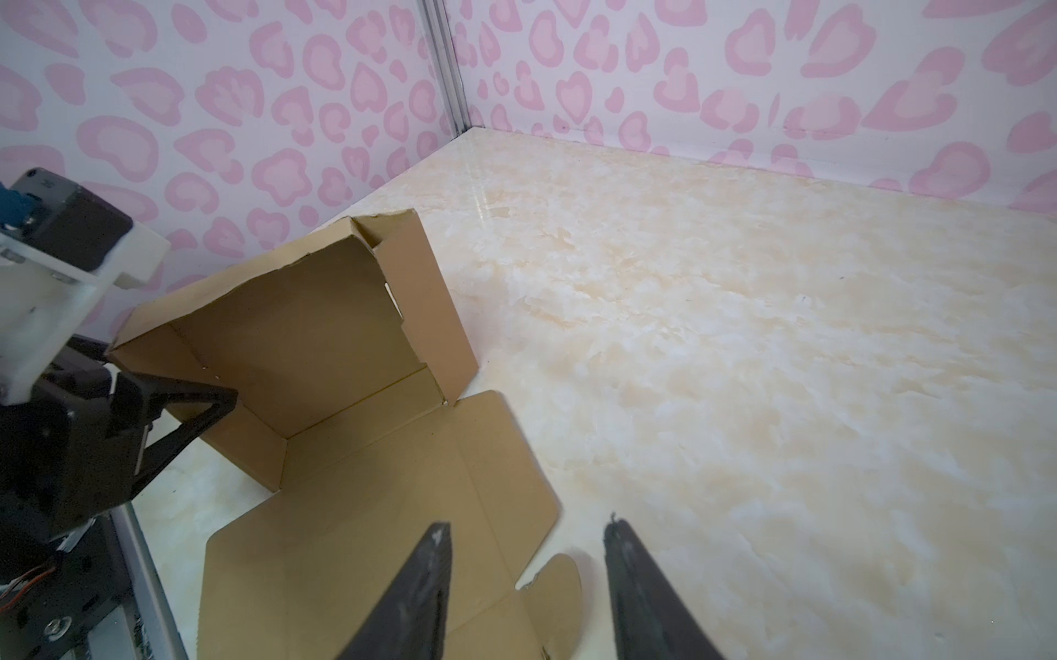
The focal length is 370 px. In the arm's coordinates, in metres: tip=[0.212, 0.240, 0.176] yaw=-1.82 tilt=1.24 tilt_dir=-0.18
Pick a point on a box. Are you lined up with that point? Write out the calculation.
Box: at (325, 326)
Spot straight below the gripper: (577, 638)
Offset right in the image ≈ -0.186 m
Offset up in the image ≈ 0.185 m
Image right, in the arm's axes = (cos(yaw), sin(yaw)) = (cos(-1.82), sin(-1.82)) = (-0.247, -0.969)
Image up, in the arm's axes = (-sin(yaw), cos(yaw)) = (0.969, -0.247)
Move = offset right × image right + offset up × image up = -0.186 × (-0.247, -0.969) + 0.185 × (0.969, -0.247) = (0.225, 0.135) m
Target = tip + move = (0.212, 0.240) + (0.225, 0.135) = (0.437, 0.375) m
Length of the move = √(0.225² + 0.135²) = 0.262 m
Lined up (within 0.02 m)? 0.262 ≥ 0.02, so no
